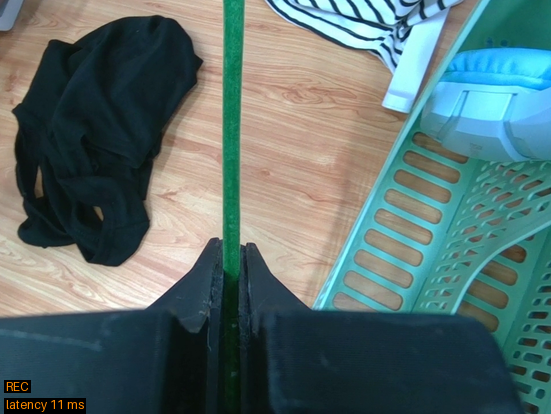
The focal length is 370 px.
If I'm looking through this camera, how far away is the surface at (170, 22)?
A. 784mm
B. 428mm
B
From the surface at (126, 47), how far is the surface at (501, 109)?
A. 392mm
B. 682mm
A
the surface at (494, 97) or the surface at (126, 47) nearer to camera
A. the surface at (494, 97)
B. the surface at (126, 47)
A
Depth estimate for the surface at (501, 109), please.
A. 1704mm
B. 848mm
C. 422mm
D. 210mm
D
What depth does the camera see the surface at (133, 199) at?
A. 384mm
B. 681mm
A
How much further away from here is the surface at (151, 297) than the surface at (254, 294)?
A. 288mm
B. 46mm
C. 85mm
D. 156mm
A
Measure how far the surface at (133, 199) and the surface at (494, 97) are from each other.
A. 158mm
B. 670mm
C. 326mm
C
